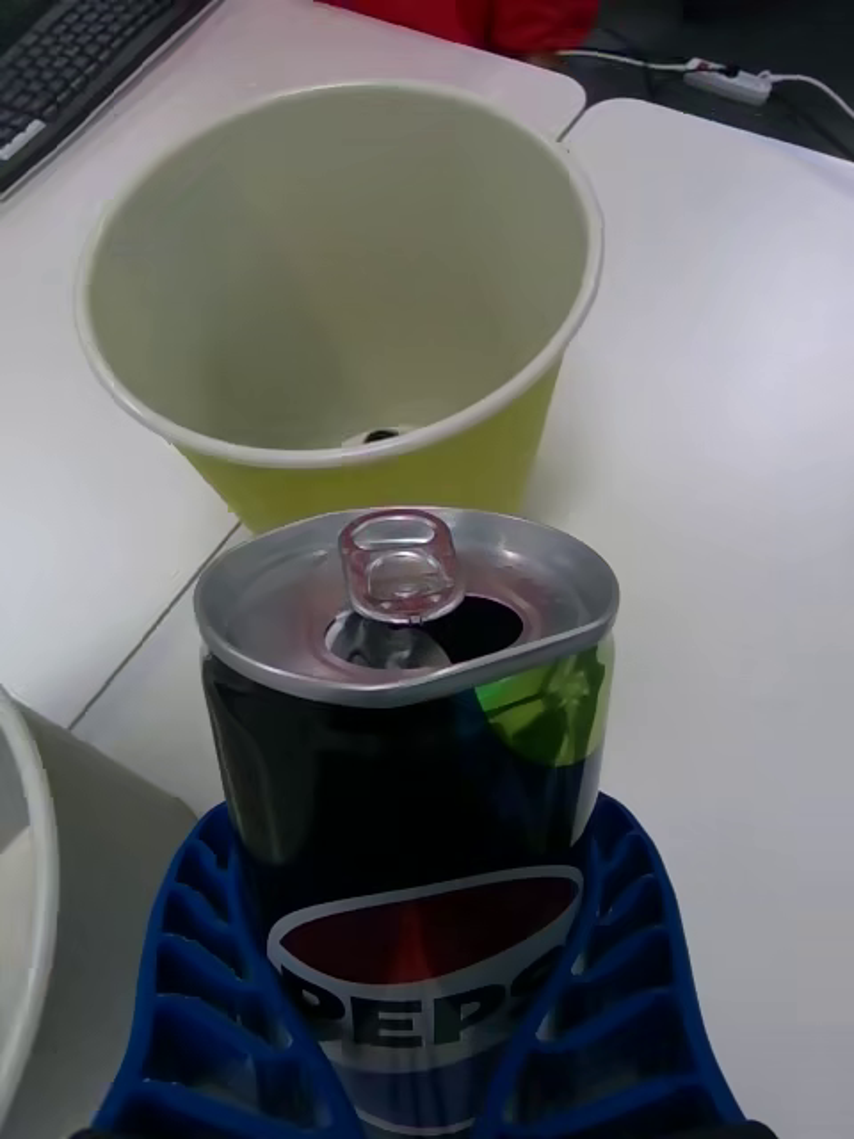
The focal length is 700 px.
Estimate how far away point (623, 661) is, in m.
0.424
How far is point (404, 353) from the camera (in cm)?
43.9
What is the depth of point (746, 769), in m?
0.393
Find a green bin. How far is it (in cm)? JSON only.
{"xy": [338, 292], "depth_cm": 39.1}
